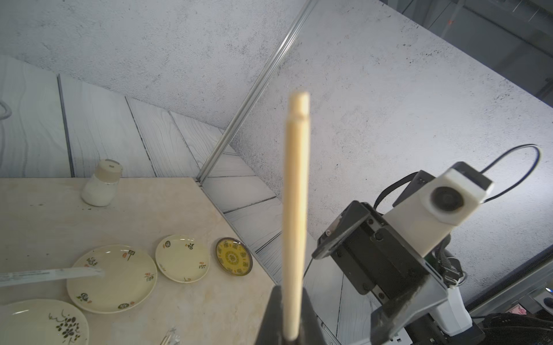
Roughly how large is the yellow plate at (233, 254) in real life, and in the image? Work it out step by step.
Physical size ≈ 14.8 cm
Edges: (219, 239), (247, 273)
Size in pixels = sqrt((247 - 219)^2 + (273 - 239)^2) = 44 px
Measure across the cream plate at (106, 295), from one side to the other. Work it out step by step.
Physical size ≈ 14.4 cm
Edges: (103, 246), (120, 311)
Size in pixels = sqrt((120 - 103)^2 + (311 - 246)^2) = 67 px
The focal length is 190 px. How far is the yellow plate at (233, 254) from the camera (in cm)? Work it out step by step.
Depth = focal length * physical size / size in pixels = 190 * 14.8 / 44 = 63.9 cm
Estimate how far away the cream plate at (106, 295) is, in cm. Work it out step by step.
Depth = focal length * physical size / size in pixels = 190 * 14.4 / 67 = 40.8 cm
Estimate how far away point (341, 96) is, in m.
0.699
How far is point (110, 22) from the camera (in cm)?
39.5
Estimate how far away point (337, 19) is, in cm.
69.6
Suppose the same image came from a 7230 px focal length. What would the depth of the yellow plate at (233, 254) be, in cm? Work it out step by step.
Depth = focal length * physical size / size in pixels = 7230 * 14.8 / 44 = 2431.9 cm
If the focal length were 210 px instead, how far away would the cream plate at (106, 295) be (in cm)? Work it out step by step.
Depth = focal length * physical size / size in pixels = 210 * 14.4 / 67 = 45.1 cm
